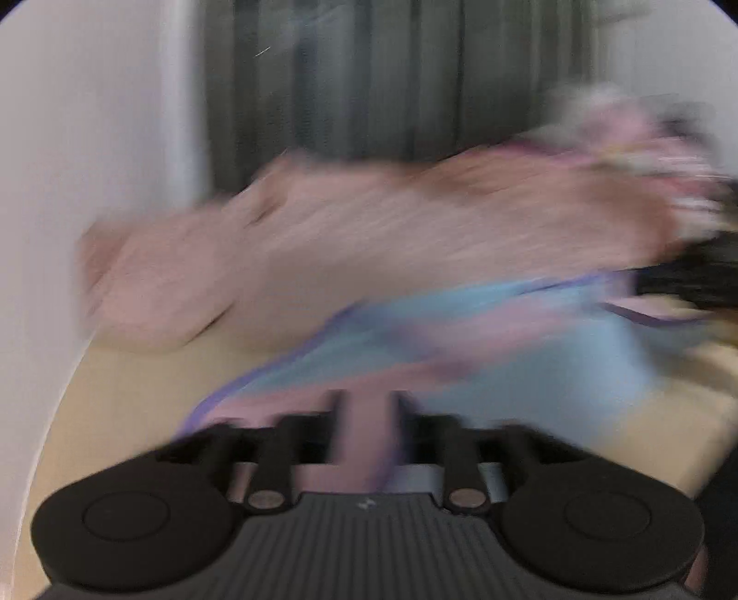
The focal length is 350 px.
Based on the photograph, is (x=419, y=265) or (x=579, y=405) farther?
(x=419, y=265)

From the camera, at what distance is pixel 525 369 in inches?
10.85

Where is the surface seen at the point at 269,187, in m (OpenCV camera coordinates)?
(-0.194, -0.252, 0.632)

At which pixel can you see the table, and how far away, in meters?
[133, 383], 0.249 meters

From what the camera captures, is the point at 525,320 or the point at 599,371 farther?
the point at 525,320

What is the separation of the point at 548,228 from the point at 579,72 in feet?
2.51

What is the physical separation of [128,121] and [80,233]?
0.27 metres

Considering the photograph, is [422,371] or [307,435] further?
[422,371]

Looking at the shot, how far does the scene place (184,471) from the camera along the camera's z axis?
0.06 metres

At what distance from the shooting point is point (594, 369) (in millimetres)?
271

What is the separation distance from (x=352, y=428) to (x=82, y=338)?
30.7 cm

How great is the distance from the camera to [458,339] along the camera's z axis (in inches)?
12.29

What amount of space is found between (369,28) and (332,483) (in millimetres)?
930

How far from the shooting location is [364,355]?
290 mm

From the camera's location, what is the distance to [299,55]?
638mm

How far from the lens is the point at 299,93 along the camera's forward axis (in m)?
0.69

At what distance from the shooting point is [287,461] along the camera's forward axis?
0.07m

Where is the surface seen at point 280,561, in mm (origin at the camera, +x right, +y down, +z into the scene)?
(-13, 38, 42)
